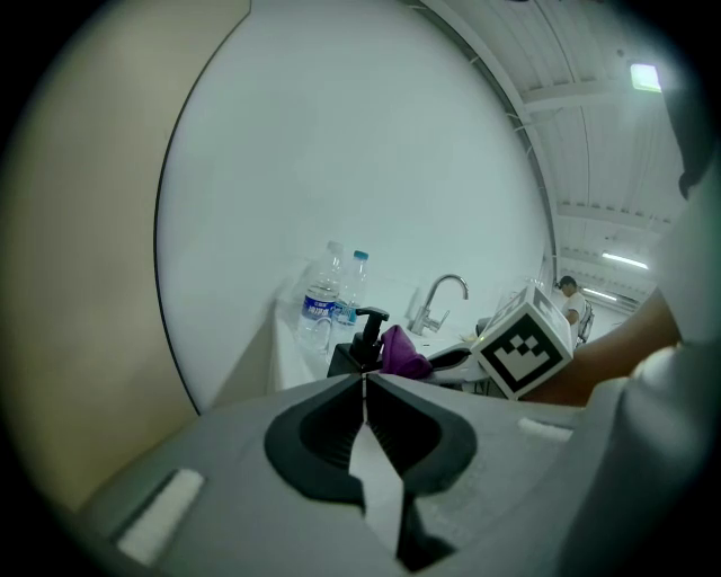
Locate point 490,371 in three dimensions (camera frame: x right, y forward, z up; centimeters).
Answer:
(11.2, 11.9, -7.2)

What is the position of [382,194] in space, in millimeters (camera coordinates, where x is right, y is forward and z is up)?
(66, 500, 300)

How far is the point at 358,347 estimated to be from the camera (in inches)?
9.43

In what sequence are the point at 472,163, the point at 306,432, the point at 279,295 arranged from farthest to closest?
the point at 472,163 > the point at 279,295 > the point at 306,432

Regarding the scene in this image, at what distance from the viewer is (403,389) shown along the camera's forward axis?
0.260 feet

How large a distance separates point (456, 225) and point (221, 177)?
34.22 inches

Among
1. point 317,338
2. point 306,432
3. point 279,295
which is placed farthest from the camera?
point 279,295

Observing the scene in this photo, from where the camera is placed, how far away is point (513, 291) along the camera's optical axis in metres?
1.111

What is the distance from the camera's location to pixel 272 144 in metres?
0.326

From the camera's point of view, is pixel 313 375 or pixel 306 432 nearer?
pixel 306 432

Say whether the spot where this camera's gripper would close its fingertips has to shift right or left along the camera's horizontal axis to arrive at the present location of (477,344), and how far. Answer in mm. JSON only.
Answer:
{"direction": "right", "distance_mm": 93}

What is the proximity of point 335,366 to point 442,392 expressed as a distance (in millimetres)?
209

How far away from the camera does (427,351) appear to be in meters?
0.573

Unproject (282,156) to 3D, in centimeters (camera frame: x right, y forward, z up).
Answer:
(-20.3, 34.7, 33.9)

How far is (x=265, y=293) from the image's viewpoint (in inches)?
16.33

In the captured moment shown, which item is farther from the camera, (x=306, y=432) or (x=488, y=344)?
(x=488, y=344)

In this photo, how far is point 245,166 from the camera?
31.3 centimetres

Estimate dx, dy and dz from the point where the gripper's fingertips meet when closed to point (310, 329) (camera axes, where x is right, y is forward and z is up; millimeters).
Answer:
(-110, 214, -28)

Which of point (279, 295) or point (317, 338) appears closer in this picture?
point (317, 338)

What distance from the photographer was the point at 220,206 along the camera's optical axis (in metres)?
0.313

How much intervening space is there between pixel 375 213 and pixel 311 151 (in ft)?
0.848

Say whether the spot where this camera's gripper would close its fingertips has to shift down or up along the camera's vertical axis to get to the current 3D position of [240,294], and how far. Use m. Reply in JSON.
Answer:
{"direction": "up", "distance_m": 0.037}

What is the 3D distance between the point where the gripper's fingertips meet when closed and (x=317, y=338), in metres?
0.230

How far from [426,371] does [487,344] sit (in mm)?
99

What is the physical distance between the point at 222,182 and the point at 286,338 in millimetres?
399

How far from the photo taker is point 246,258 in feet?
1.225

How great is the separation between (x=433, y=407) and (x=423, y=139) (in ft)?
2.632
